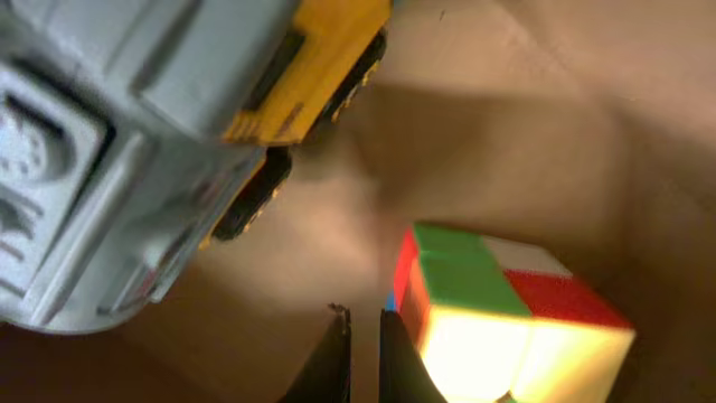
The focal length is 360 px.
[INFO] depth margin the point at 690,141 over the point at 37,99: 6.8 cm
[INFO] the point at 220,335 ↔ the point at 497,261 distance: 11.0 cm
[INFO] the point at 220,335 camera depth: 14.6 cm
